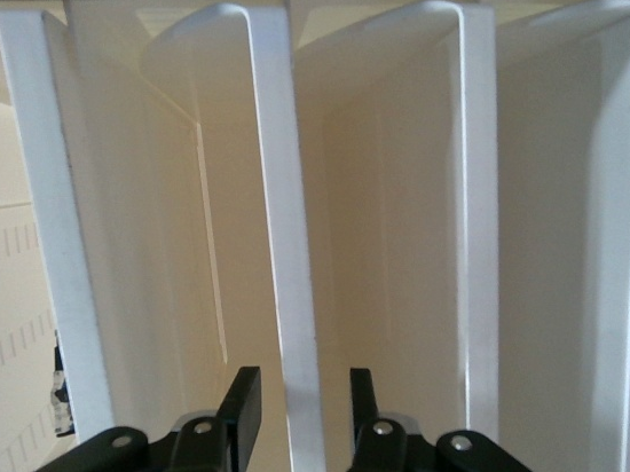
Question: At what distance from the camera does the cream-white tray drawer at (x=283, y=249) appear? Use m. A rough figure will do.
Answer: roughly 0.14 metres

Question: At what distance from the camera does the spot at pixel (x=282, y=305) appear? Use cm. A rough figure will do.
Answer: roughly 14 centimetres

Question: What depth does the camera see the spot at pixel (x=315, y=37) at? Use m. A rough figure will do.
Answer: roughly 0.17 metres

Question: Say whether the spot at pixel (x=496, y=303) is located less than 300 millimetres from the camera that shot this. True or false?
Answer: true

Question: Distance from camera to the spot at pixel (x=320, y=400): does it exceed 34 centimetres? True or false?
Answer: false

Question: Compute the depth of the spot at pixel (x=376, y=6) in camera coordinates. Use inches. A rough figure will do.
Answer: roughly 6 inches

